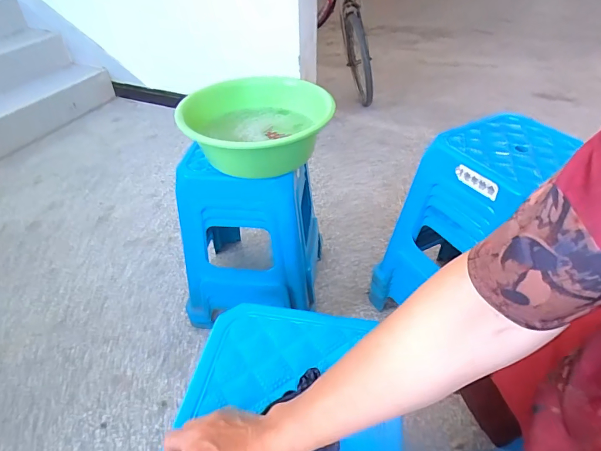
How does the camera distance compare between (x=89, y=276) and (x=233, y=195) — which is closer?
(x=233, y=195)

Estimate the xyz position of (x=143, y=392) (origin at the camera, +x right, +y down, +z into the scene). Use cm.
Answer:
(-41.7, 44.3, 101.1)

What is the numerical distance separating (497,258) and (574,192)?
63 millimetres

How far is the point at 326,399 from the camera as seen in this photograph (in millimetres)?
337

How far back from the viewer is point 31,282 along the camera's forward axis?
4.356 ft

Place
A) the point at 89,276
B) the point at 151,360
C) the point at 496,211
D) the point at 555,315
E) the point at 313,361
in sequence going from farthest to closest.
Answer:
1. the point at 89,276
2. the point at 151,360
3. the point at 496,211
4. the point at 313,361
5. the point at 555,315

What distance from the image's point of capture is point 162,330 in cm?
114.5

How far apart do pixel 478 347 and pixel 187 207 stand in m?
0.726

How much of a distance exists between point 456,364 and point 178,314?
3.397 ft

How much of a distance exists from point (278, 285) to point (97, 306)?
0.657 meters

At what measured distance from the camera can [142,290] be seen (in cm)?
126.2

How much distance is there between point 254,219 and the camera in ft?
2.936

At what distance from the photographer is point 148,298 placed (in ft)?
4.041

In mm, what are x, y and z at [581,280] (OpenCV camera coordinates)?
(174, 34, 235)

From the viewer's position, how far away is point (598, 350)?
0.265 m

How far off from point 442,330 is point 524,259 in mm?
79

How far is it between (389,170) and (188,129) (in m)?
1.202

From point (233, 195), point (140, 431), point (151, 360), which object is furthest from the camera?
point (151, 360)

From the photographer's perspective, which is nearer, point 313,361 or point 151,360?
point 313,361

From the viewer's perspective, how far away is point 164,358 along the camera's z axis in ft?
3.543

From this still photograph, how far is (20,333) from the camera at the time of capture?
118.5cm

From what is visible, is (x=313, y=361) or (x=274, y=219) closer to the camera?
(x=313, y=361)

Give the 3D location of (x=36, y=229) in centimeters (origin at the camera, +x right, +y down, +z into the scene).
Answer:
(-108.0, 1.8, 155.9)
